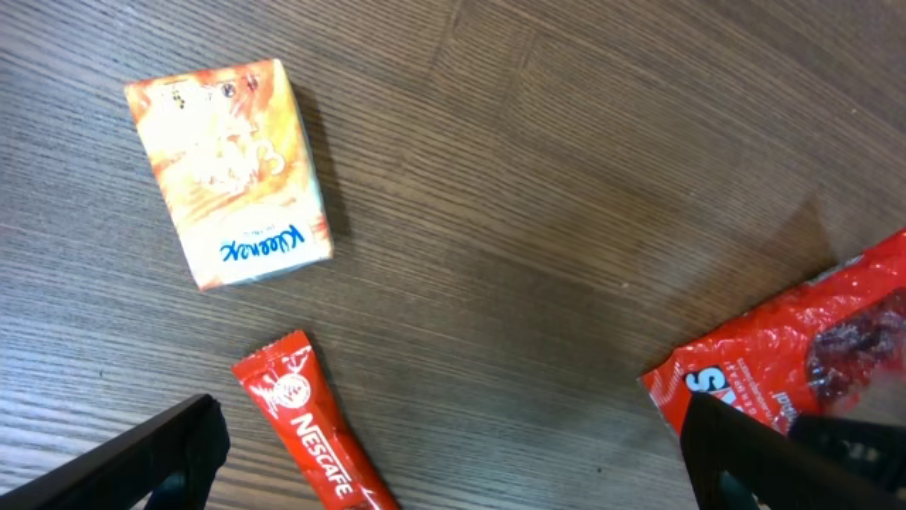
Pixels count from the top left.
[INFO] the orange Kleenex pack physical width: 52 millimetres
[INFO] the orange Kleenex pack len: 74 millimetres
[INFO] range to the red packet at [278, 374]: 195 millimetres
